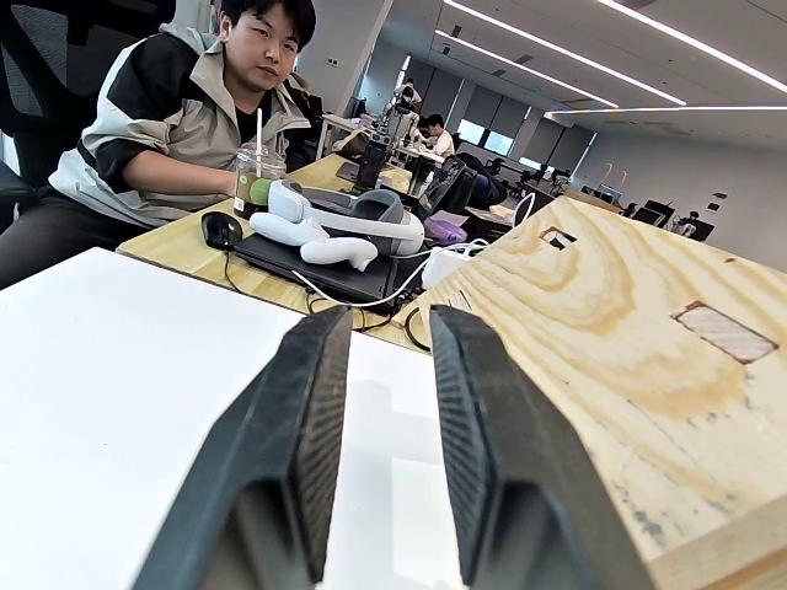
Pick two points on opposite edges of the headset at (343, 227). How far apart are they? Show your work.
Actual size: about 32.3 cm
Edges: (251, 219), (423, 235)
Size in pixels = sqrt((423 - 251)^2 + (235 - 219)^2) = 173 px
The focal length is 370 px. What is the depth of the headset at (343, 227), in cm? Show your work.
Distance from the camera = focal length * actual size / size in pixels = 370 * 32.3 / 173 = 69.1 cm
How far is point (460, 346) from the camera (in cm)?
7.1
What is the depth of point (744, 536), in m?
0.101
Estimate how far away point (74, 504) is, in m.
0.238
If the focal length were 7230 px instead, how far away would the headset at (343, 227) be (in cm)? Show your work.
Distance from the camera = focal length * actual size / size in pixels = 7230 * 32.3 / 173 = 1349.9 cm
